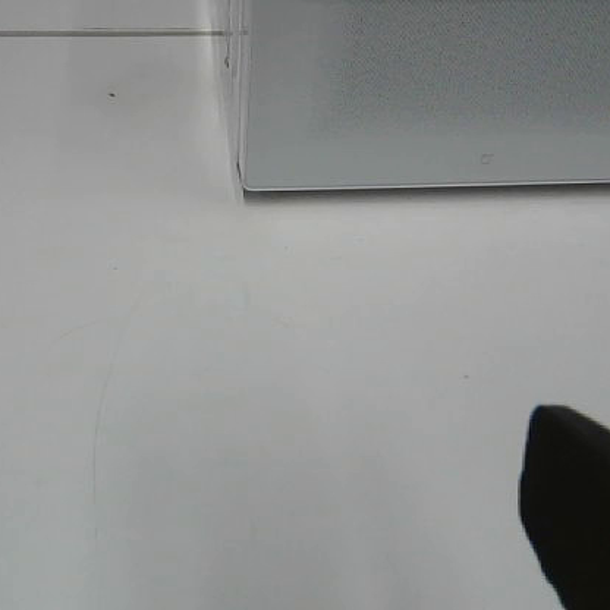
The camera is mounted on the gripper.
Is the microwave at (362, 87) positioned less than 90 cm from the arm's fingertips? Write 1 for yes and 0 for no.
1

